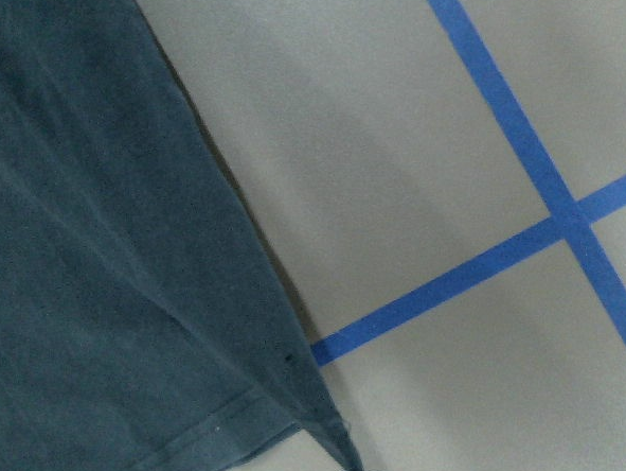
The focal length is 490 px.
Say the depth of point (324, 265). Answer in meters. 0.202 meters
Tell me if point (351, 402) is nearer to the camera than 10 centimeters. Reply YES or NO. NO
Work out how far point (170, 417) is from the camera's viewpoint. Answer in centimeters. 21.3 centimeters
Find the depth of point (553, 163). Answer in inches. 7.3 inches
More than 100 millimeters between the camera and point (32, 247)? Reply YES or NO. YES
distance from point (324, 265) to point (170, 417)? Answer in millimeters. 95 millimeters
